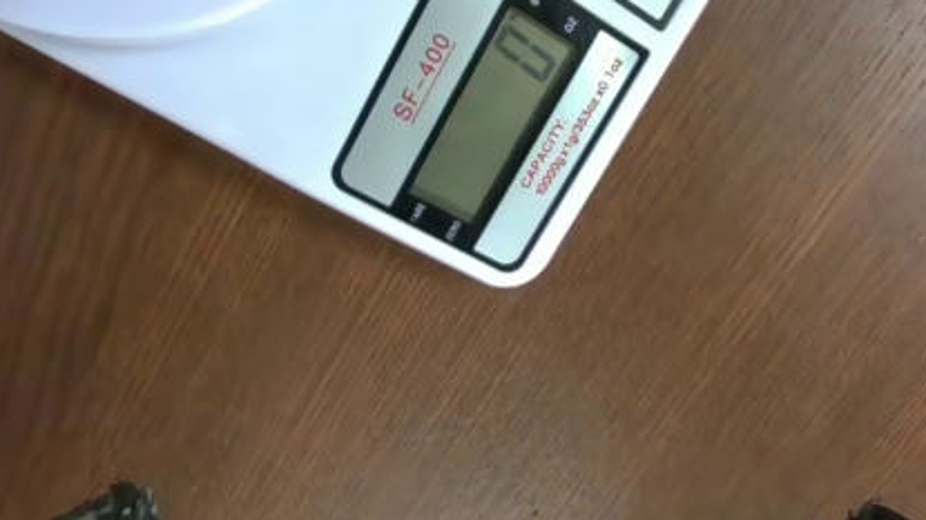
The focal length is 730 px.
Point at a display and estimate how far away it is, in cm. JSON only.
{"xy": [523, 61], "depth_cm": 17.9}
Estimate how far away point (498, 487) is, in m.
0.234
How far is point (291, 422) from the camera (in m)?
0.224
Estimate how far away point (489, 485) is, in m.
0.234
